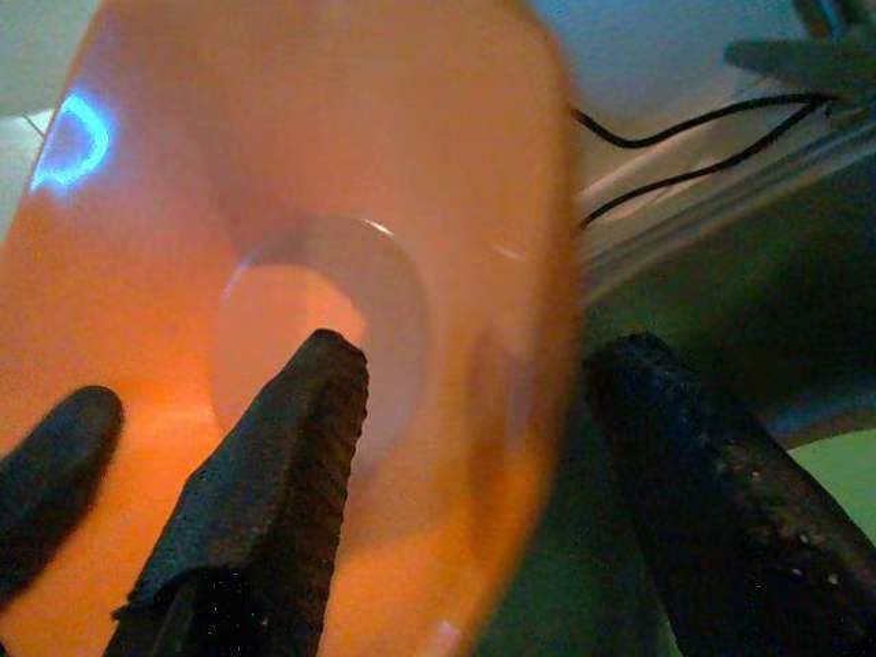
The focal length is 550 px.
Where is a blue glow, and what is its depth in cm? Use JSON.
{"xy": [69, 174], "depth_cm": 19.7}
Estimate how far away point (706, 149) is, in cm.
38.8
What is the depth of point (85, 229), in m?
0.20
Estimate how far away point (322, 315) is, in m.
0.20
